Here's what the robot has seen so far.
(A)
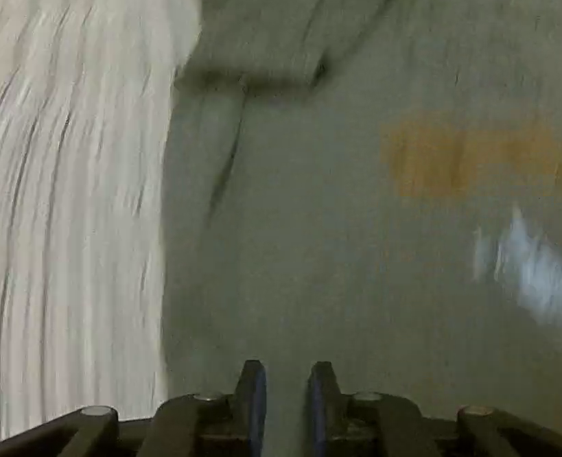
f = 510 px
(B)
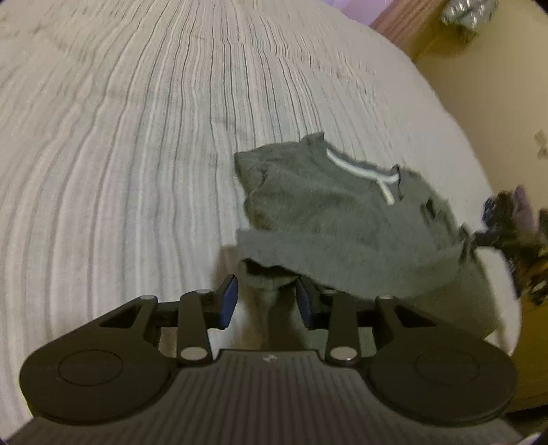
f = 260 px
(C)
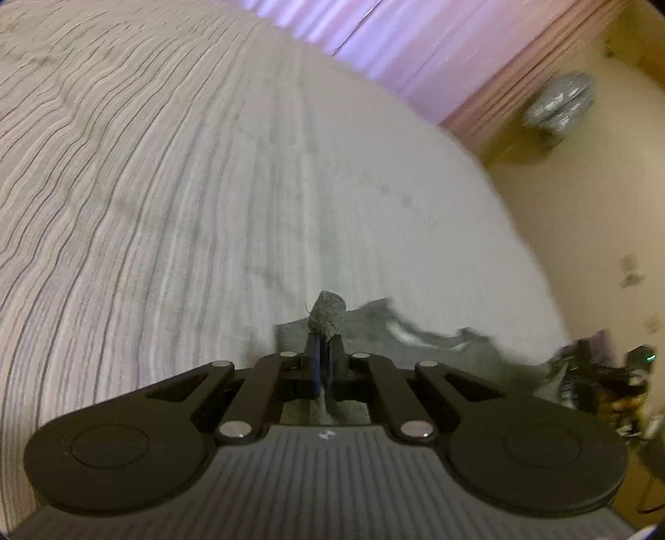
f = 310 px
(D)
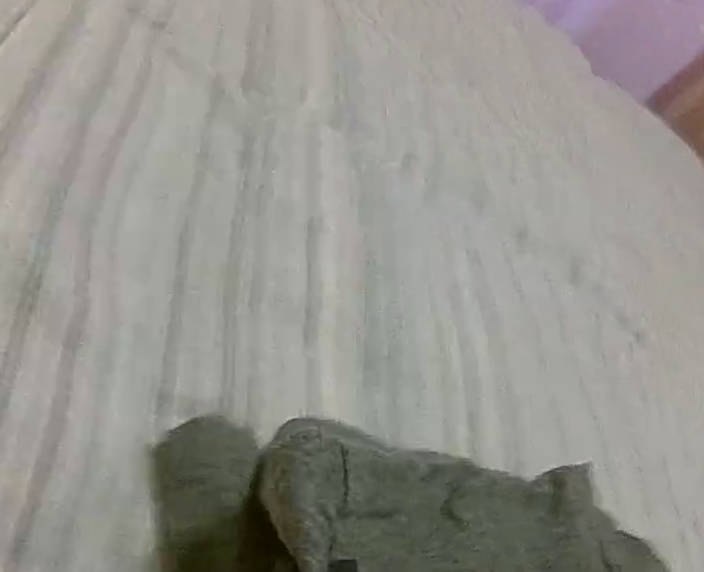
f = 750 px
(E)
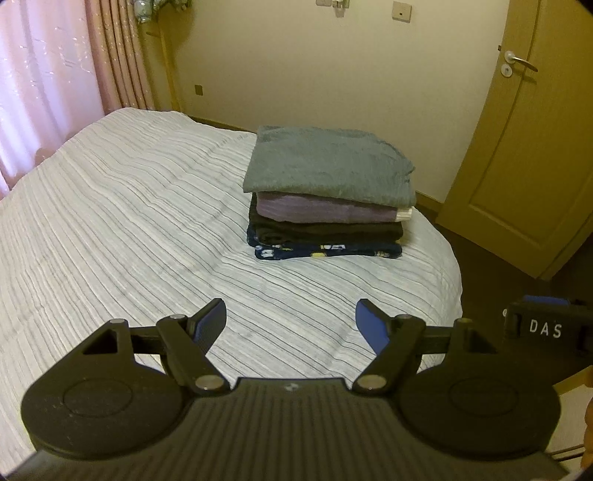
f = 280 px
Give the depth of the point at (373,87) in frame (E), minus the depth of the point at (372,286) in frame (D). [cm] 84.7 cm
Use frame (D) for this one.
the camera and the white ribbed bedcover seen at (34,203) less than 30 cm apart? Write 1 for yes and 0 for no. 1
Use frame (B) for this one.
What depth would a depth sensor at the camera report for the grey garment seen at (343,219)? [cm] roughly 24.0 cm
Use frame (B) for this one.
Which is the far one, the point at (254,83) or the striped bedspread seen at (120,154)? the point at (254,83)
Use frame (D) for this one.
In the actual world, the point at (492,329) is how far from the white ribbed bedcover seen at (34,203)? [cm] roughly 22.2 cm
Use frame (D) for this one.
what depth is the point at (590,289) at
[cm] roughly 48.7 cm
